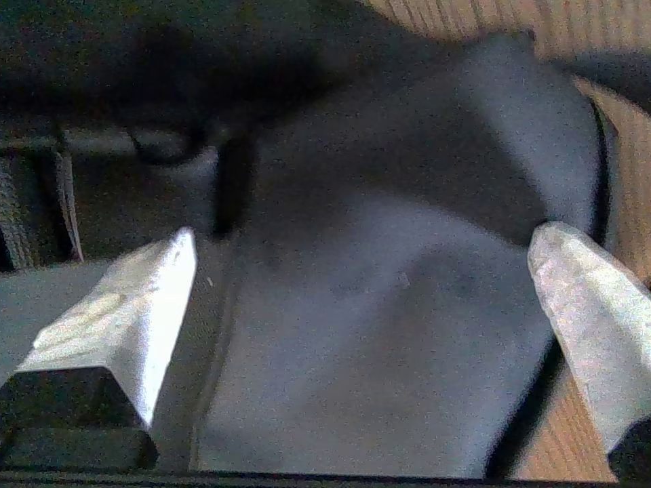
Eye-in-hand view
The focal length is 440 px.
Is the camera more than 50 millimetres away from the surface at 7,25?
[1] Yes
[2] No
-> 1
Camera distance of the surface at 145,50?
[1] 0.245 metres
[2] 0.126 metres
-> 2
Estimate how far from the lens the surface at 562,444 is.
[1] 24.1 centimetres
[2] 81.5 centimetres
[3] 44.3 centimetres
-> 1
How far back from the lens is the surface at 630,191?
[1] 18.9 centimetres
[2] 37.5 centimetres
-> 1
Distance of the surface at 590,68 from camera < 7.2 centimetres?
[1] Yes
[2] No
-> 2
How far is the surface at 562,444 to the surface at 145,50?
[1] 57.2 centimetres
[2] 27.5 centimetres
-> 2
